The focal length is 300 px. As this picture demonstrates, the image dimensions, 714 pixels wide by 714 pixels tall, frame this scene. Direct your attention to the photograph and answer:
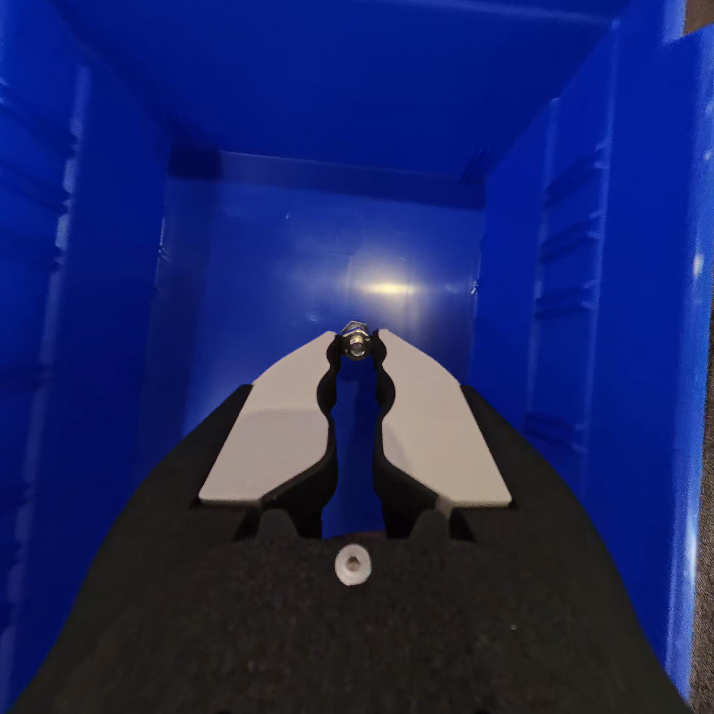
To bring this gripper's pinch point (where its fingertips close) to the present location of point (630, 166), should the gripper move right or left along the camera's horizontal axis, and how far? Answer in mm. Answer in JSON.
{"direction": "right", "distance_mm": 82}

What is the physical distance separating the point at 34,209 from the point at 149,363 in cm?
8.3

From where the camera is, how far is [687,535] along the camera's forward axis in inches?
2.73

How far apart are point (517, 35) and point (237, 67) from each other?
0.359ft

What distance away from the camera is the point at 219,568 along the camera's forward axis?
0.159ft

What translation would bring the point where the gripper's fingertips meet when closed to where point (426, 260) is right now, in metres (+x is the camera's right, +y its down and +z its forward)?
(0.041, -0.047, 0.031)

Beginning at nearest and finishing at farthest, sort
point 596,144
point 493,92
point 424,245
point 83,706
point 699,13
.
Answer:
point 83,706 < point 596,144 < point 493,92 < point 424,245 < point 699,13

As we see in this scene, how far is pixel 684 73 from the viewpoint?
79 mm

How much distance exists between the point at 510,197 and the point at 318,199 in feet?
0.336

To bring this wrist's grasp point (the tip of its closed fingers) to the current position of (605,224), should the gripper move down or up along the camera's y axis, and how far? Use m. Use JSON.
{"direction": "up", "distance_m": 0.033}

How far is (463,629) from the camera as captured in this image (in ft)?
0.139

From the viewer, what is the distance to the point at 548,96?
0.126 meters

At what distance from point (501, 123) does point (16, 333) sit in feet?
0.725

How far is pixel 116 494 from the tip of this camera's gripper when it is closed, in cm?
15.3

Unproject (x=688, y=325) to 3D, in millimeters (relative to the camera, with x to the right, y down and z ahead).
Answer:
(80, -8, 72)

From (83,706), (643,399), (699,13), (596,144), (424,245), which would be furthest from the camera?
(699,13)

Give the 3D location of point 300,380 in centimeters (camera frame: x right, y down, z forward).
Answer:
(-1.8, 0.8, 9.6)

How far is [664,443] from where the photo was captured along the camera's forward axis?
0.074 m

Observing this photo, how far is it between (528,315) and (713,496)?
1.313 m

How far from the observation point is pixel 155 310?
0.171 m

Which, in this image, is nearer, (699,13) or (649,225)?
(649,225)

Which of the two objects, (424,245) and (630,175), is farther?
(424,245)

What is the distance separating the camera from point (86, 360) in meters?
0.138

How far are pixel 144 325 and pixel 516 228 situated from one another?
20.1 cm

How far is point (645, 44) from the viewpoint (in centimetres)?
8.8

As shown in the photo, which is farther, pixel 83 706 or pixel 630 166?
pixel 630 166

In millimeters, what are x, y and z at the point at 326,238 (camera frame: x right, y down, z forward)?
(-18, -69, 174)
